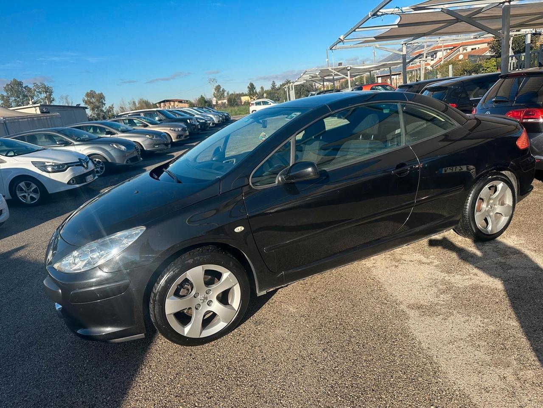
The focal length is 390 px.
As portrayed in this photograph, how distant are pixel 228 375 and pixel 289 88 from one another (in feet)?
187

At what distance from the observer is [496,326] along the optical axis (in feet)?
8.69

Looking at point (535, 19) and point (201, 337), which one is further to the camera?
point (535, 19)

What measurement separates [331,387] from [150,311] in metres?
1.27

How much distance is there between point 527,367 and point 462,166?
1.82 meters

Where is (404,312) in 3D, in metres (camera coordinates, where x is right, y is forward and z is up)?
(1.00, 2.93, -0.82)

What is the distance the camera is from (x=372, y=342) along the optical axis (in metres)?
2.62

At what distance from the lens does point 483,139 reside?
3.67m

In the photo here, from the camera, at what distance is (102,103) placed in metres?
79.2

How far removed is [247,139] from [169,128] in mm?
13995

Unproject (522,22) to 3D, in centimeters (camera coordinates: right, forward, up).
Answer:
(1074, 1662, 776)

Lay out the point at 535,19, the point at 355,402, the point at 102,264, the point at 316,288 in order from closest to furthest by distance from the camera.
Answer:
the point at 355,402
the point at 102,264
the point at 316,288
the point at 535,19

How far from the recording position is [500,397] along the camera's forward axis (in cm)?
208

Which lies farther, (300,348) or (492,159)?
(492,159)

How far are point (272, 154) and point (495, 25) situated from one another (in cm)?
1953

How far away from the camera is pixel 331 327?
111 inches

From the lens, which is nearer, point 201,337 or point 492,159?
point 201,337

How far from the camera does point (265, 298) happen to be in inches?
133

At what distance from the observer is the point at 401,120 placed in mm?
3410

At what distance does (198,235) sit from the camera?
2.63 metres

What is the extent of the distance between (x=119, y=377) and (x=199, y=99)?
70925 mm

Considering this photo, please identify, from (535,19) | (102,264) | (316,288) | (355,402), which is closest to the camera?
(355,402)

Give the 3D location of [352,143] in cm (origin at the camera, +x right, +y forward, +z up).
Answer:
(68, 326, 51)
